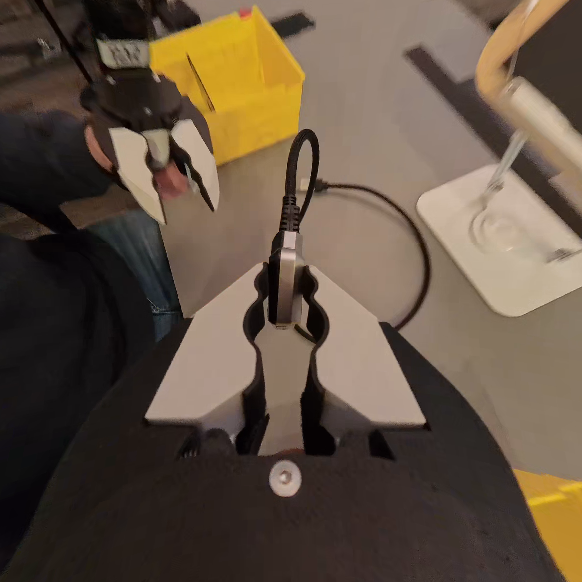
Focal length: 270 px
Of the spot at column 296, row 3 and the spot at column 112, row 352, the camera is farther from the spot at column 296, row 3.
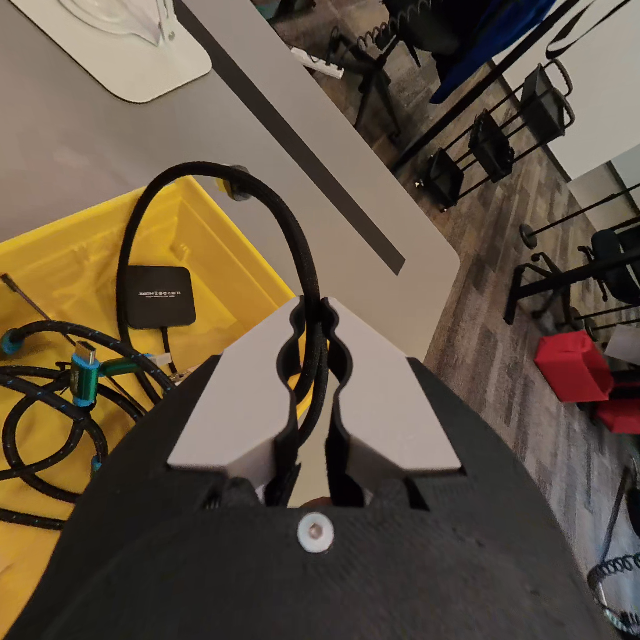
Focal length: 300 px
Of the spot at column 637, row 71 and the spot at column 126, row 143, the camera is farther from the spot at column 637, row 71.
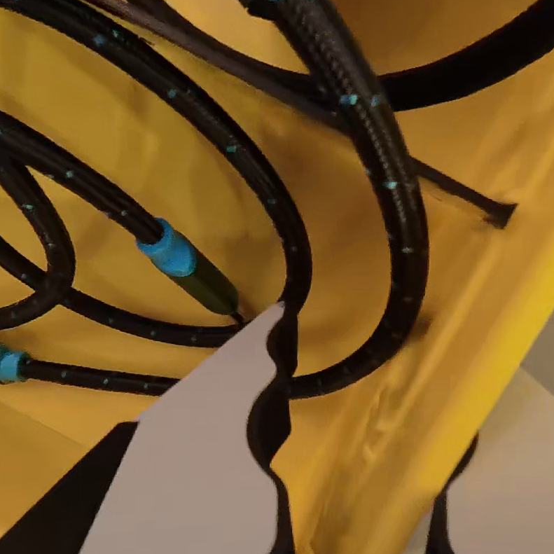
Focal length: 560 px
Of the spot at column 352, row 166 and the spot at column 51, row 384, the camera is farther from the spot at column 51, row 384.
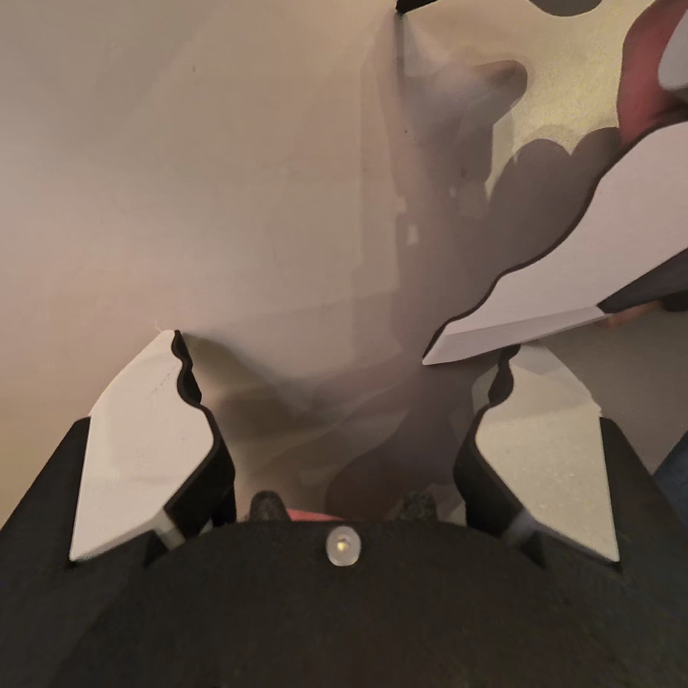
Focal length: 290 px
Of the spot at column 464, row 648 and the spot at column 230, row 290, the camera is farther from the spot at column 230, row 290.
